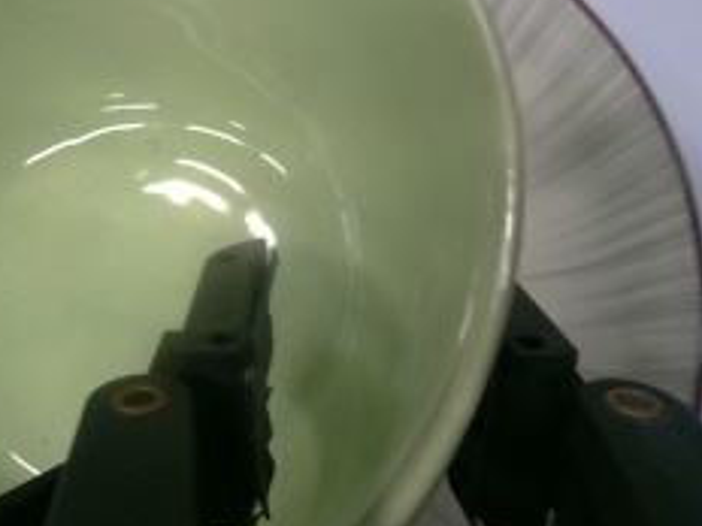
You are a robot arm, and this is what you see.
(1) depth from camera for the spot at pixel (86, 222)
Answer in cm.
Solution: Estimated at 15.7 cm.
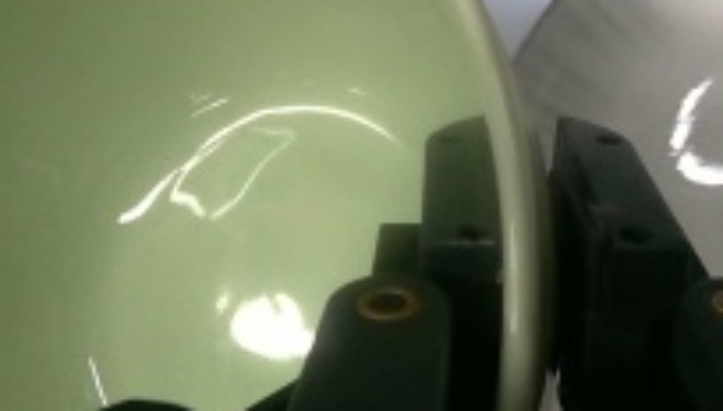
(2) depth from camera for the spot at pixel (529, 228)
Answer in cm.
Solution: Estimated at 7.6 cm.
